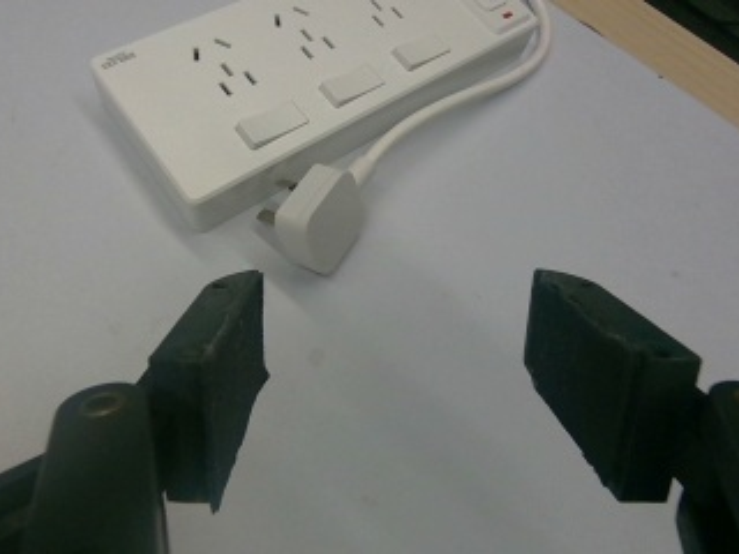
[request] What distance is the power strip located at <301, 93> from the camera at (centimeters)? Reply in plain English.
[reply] The camera sees the power strip located at <301, 93> at a depth of 22.2 cm.
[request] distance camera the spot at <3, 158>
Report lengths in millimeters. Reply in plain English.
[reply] The range from the camera to the spot at <3, 158> is 208 mm.
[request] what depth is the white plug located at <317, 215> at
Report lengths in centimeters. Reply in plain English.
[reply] Along the camera's viewing axis, the white plug located at <317, 215> is 19.0 cm out.
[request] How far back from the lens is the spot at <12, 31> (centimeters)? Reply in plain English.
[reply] The distance between the lens and the spot at <12, 31> is 23.2 cm.
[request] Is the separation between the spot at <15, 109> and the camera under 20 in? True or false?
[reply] True
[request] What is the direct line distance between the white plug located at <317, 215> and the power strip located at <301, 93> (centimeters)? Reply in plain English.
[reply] The direct distance between the white plug located at <317, 215> and the power strip located at <301, 93> works out to 6.8 cm.
